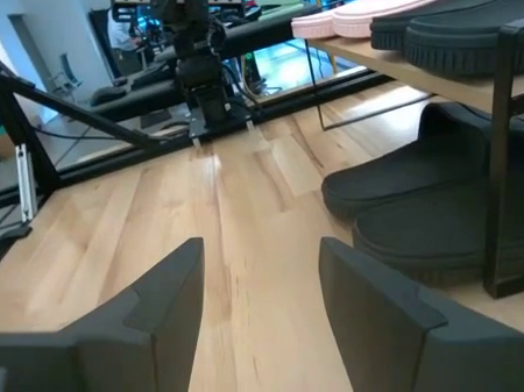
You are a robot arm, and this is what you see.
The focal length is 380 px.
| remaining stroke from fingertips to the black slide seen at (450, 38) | 12.1 cm |
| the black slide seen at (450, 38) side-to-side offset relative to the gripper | 10.8 cm to the right |
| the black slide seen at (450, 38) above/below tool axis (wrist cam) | 5.9 cm up |
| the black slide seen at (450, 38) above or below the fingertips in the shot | above |
